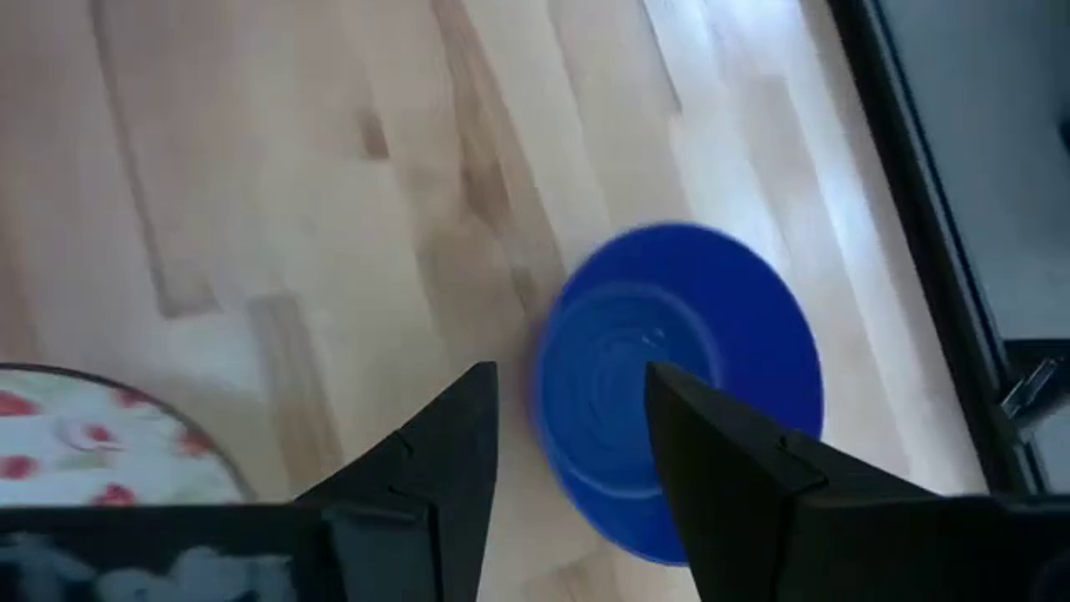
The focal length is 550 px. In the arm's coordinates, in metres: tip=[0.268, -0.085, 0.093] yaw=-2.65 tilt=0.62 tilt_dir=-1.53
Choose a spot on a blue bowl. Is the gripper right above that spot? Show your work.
Blue bowl: at (622, 377)
Spot straight below the gripper: (479, 402)
Gap right in the picture ≈ 0.061 m
Gap up in the picture ≈ 0.010 m
Picture right, in the arm's axes = (cos(yaw), sin(yaw)) = (cos(-2.65), sin(-2.65)) = (-0.882, -0.472)
Picture up, in the arm's axes = (-sin(yaw), cos(yaw)) = (0.472, -0.882)
Move = gap right × picture right + gap up × picture up = 0.061 × (-0.882, -0.472) + 0.010 × (0.472, -0.882) = (-0.049, -0.038) m
New position = tip + move = (0.268, -0.085) + (-0.049, -0.038) = (0.219, -0.123) m
Distance to move = √((-0.049)² + (-0.038)²) = 0.062 m
Lined up (within 0.02 m)? 0.062 ≥ 0.02, so no
